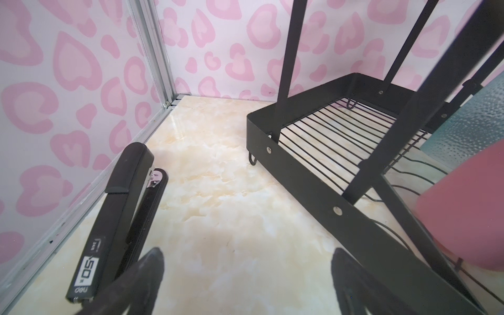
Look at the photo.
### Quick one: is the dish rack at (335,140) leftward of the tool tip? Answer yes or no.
no

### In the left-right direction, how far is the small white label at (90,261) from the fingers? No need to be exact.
129 millimetres left

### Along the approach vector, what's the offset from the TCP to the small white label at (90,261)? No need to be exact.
35 millimetres

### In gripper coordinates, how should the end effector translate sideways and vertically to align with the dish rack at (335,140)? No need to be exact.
155 millimetres right / 21 millimetres down

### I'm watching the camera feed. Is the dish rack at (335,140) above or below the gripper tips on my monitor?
above

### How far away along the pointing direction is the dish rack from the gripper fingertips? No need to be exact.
213 millimetres

